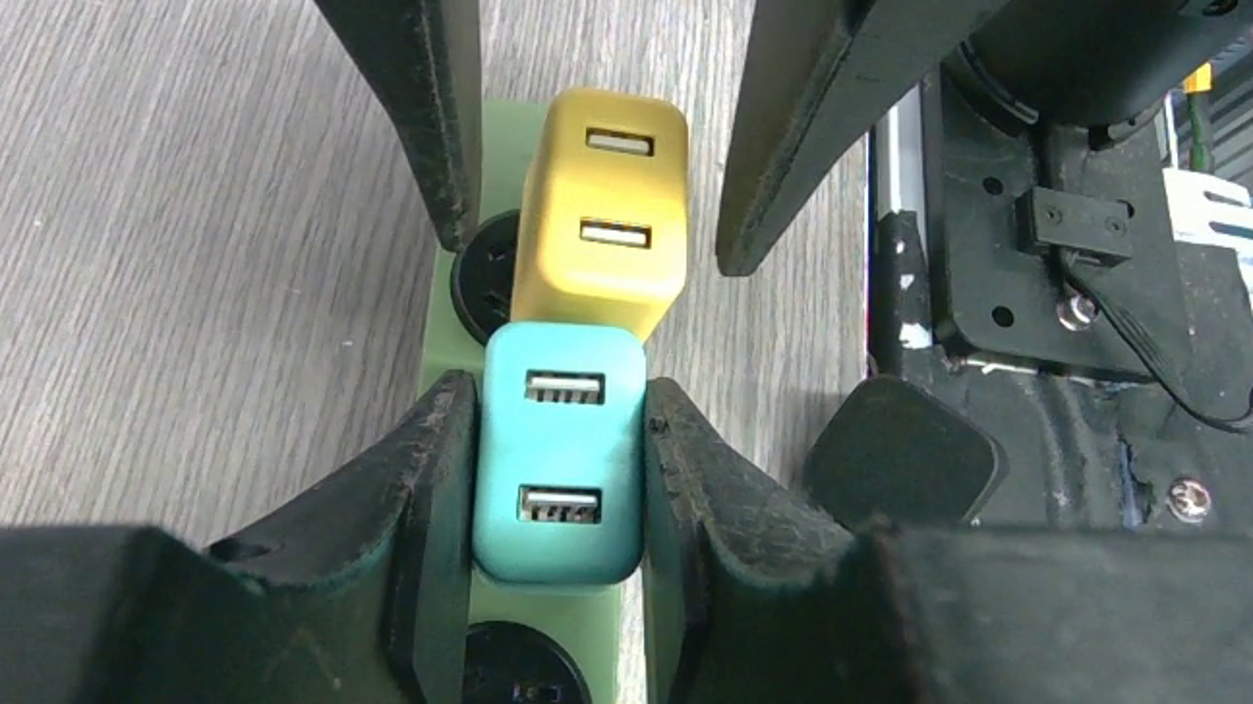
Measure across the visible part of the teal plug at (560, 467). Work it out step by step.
Real size ≈ 3.9 cm
Endpoints: (554, 585), (568, 325)
Apparent size = √((568 - 554)² + (585 - 325)²) = 260 px
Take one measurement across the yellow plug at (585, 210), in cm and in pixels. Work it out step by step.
Real size ≈ 2.8 cm
Endpoints: (523, 202), (687, 223)
Apparent size = √((687 - 523)² + (223 - 202)²) = 165 px
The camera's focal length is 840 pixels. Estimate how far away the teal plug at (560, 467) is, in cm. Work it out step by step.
Depth = focal length × real size / apparent size = 840 × 3.9 / 260 = 12.6 cm
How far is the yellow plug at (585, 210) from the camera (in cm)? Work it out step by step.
Depth = focal length × real size / apparent size = 840 × 2.8 / 165 = 14.3 cm
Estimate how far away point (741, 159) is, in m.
0.143
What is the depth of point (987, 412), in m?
0.220
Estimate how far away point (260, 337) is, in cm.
20.5
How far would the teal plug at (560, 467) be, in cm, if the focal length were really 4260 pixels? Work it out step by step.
Depth = focal length × real size / apparent size = 4260 × 3.9 / 260 = 63.9 cm
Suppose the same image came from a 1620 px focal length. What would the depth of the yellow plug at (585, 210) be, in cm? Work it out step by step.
Depth = focal length × real size / apparent size = 1620 × 2.8 / 165 = 27.5 cm
